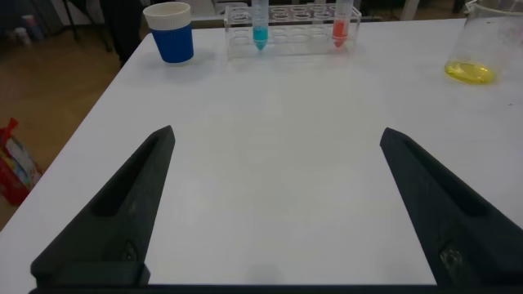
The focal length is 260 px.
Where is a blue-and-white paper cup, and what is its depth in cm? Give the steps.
Position in the image: (167, 15)
Edge pixels: (152, 34), (191, 31)
Apparent size = √((191 - 152)² + (34 - 31)²) = 39 px
True size ≈ 6.5 cm
Depth = focal length · true size / apparent size = 260 · 6.5 / 39 = 43.3 cm
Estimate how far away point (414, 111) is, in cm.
36.8
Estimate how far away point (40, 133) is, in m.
1.500
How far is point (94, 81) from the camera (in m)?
1.914
